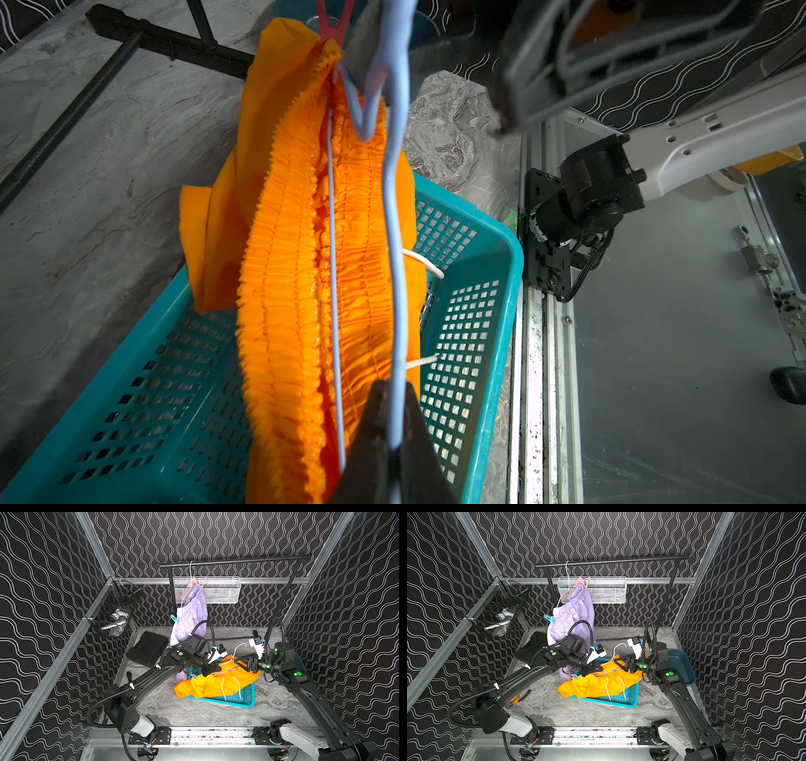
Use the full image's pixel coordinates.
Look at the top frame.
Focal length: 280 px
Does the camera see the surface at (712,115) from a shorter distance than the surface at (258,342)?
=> no
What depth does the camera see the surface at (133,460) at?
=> 213 mm
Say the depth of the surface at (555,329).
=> 387 mm
